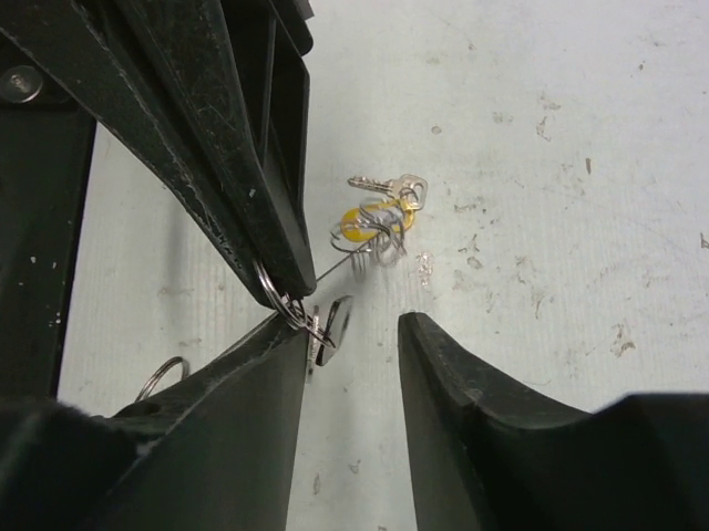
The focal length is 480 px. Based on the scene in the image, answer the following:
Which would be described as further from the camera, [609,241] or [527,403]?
[609,241]

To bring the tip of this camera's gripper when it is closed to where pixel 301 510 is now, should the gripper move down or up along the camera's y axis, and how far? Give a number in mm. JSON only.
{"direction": "down", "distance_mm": 122}

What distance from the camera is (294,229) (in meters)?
0.130

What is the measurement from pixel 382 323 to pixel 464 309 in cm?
5.3

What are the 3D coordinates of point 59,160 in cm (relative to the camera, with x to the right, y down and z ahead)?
(-20.2, -7.2, 32.8)

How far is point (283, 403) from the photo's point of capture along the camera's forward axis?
4.40 inches

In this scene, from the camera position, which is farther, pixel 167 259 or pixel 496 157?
pixel 496 157

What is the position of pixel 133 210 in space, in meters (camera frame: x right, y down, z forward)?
(-0.147, -0.037, 0.321)

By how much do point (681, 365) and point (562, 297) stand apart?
0.085 meters

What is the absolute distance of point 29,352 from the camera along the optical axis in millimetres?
294

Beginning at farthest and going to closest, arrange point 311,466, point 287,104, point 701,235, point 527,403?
point 701,235 > point 311,466 > point 287,104 > point 527,403

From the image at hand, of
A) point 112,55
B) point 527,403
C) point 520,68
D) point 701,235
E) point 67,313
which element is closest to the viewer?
point 527,403

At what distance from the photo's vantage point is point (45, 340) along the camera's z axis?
0.297 meters

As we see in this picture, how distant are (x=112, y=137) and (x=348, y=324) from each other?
210 mm

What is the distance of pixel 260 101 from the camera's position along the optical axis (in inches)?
5.04

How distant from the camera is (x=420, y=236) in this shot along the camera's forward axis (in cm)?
31.9

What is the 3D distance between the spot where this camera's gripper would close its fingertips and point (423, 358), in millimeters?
52

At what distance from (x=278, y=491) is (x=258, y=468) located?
0.025m

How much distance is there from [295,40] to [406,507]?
9.77 inches

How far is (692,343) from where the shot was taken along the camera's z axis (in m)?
0.303

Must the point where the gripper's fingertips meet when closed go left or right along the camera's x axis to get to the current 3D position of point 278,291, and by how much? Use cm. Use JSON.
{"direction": "left", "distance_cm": 1.9}

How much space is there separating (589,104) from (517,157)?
73 millimetres

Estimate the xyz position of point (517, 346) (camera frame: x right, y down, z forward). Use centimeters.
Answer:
(10.3, 5.1, 30.1)

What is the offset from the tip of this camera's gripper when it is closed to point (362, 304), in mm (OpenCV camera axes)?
(7, 7, 157)

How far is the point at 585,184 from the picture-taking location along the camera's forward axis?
332mm

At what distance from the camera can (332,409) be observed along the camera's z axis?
0.289 meters

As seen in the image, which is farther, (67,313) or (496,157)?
(496,157)
